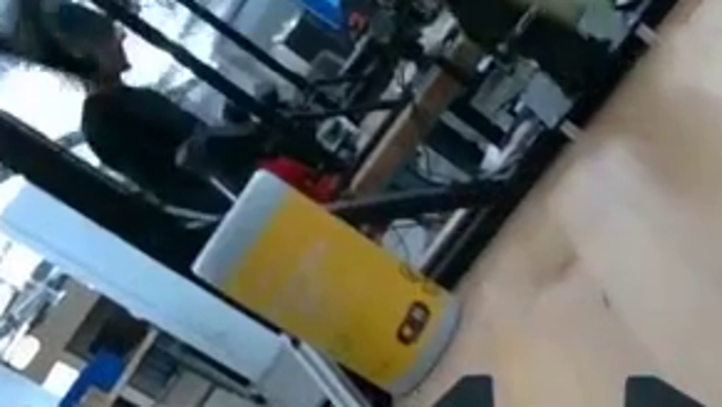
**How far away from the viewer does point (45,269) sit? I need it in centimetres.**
approximately 574.4 centimeters

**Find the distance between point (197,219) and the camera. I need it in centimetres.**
approximately 79.2 centimeters

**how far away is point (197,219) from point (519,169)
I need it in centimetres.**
approximately 30.7 centimeters

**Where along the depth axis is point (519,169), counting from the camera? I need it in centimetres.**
approximately 75.4 centimeters

